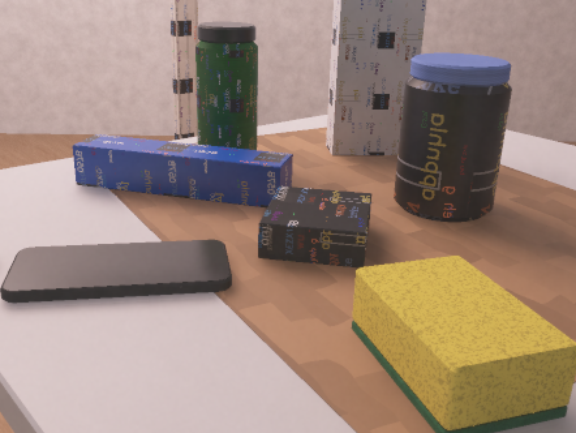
Question: Please report the distance between the lens and the box near (372, 61).
(A) 69 cm
(B) 126 cm
(C) 230 cm
Answer: (A) 69 cm

Question: How much distance separates the camera from the jar near (227, 85)?
(A) 108 cm
(B) 63 cm
Answer: (B) 63 cm

Question: Distance from the box near (372, 61) to the jar near (227, 85)?
(A) 71 cm
(B) 16 cm
(C) 34 cm
Answer: (B) 16 cm

Question: Compare the depth of pixel (506, 273) and pixel (442, 210). Which is farther?
(A) pixel (506, 273)
(B) pixel (442, 210)
Answer: (B) pixel (442, 210)

Question: Depth check: which is nearer the camera, pixel (570, 359) or pixel (78, 304)?
(A) pixel (78, 304)
(B) pixel (570, 359)
Answer: (B) pixel (570, 359)

Question: Need to know the nearer one: pixel (7, 324) or pixel (216, 71).
(A) pixel (7, 324)
(B) pixel (216, 71)
Answer: (A) pixel (7, 324)

Question: Please report the distance between the lens and pixel (73, 416).
(A) 78 cm
(B) 31 cm
(C) 49 cm
Answer: (B) 31 cm

